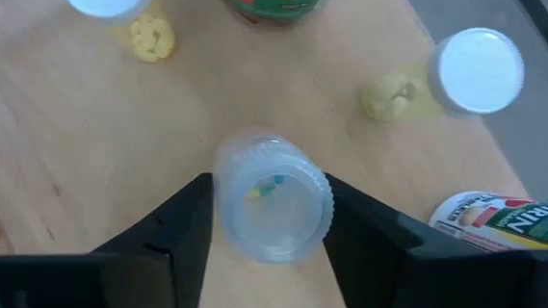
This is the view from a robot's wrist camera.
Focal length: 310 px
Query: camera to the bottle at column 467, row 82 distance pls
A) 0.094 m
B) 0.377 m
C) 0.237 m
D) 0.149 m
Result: A
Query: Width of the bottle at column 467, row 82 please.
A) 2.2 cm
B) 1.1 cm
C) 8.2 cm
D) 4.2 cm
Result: A
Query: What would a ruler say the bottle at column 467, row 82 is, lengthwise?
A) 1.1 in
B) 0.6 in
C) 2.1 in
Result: C
